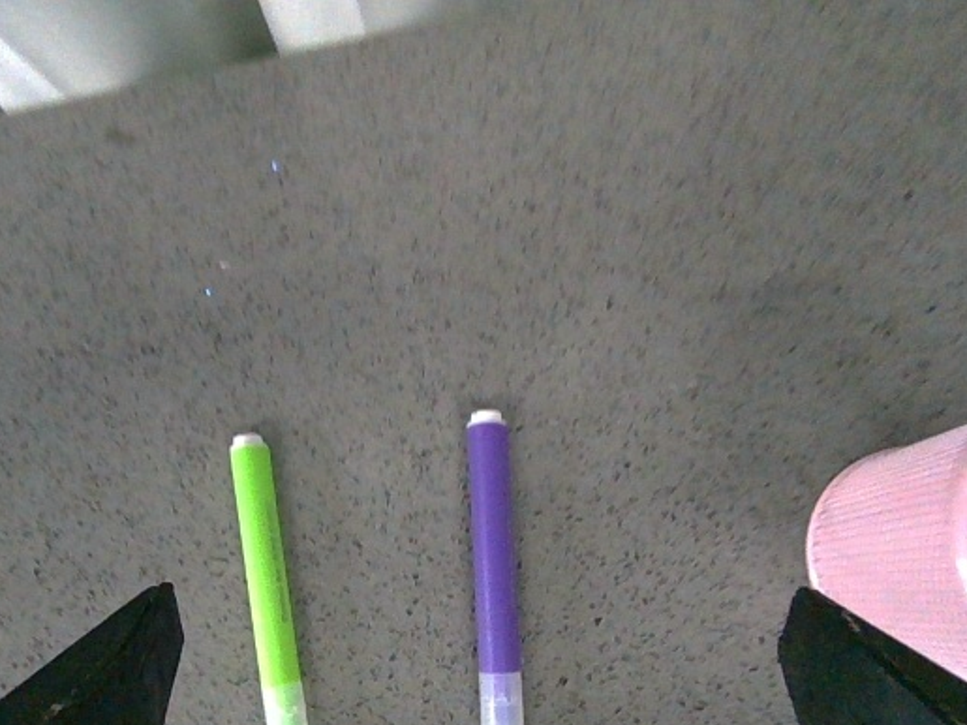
<question>If the two vertical halves of the frame changed places, would the cup be found to the left of the centre line? Format: JSON</question>
<answer>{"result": "yes"}</answer>
<question>With the camera turning rightward, would whatever is at the centre of the current view leave the shot earlier or later than the cup? Format: JSON</question>
<answer>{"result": "earlier"}</answer>
